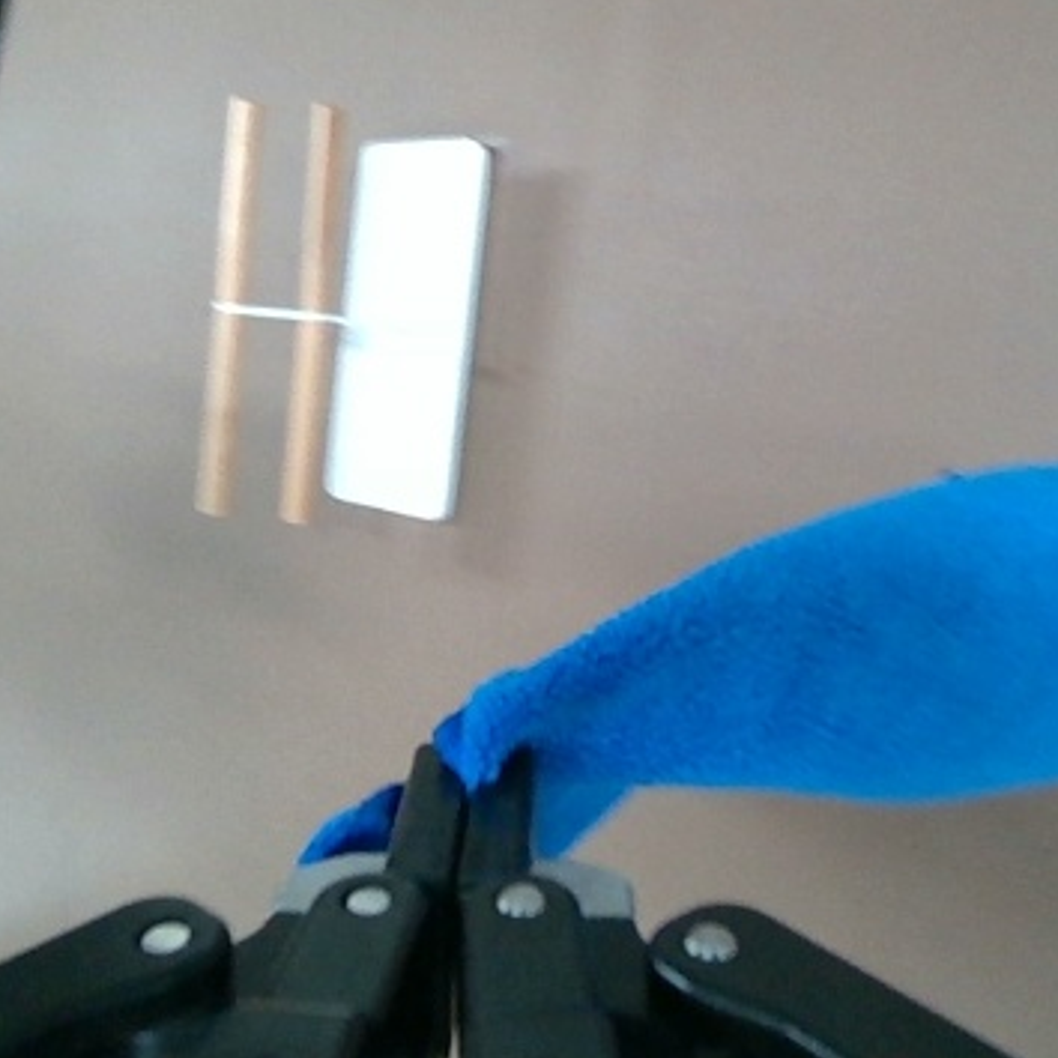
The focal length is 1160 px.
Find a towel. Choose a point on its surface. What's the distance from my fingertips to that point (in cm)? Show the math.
Where the fingertips would meet: at (481, 817), depth ≈ 16.4 cm
Towel: at (936, 632), depth ≈ 18.0 cm
Forward = object depth - fingertip depth = 18.0 - 16.4 = 1.6 cm
Right of the fingertips ≈ 7.0 cm
Down from the fingertips ≈ -2.3 cm
Distance = √(forward² + right² + down²) = √(1.6² + 7.0² + (-2.3)²) = 7.5 cm
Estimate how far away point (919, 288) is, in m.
0.554
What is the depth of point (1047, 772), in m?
0.184
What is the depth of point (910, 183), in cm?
56.0
